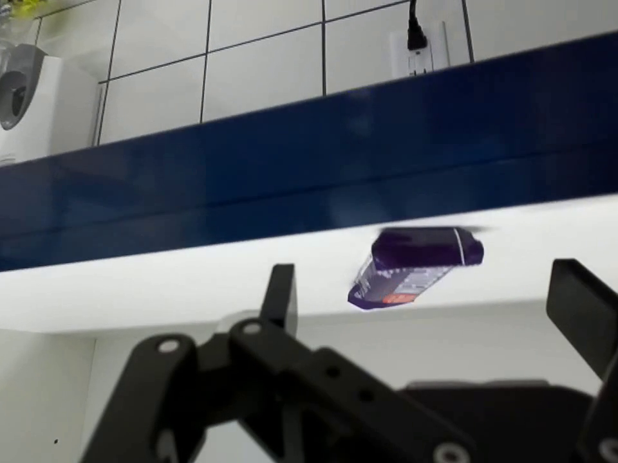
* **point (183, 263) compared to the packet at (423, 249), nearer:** packet at (423, 249)
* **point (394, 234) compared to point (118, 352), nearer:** point (394, 234)
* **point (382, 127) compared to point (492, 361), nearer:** point (382, 127)
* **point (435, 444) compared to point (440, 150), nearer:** point (435, 444)
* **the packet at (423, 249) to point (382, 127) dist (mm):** 63
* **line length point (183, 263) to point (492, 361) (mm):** 328
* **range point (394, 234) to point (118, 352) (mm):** 528
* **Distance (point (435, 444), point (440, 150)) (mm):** 161
